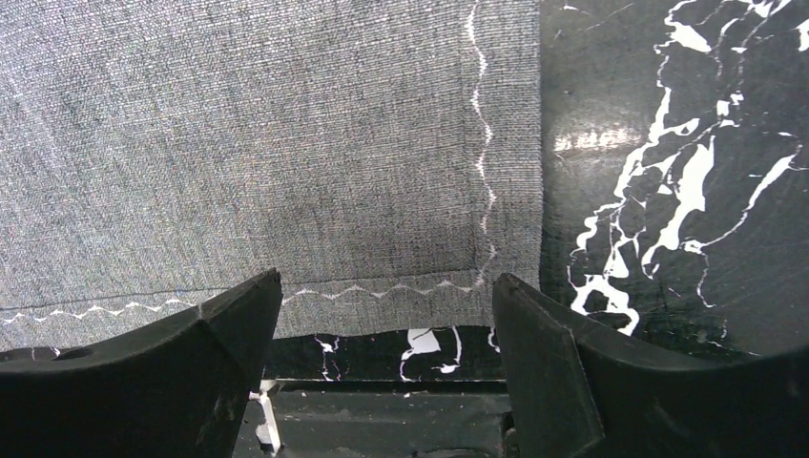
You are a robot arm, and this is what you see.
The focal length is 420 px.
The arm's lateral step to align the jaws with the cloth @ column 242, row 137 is 0.05 m to the left.
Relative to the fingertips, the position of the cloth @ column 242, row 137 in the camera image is higher.
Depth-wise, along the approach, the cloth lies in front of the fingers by 0.05 m.
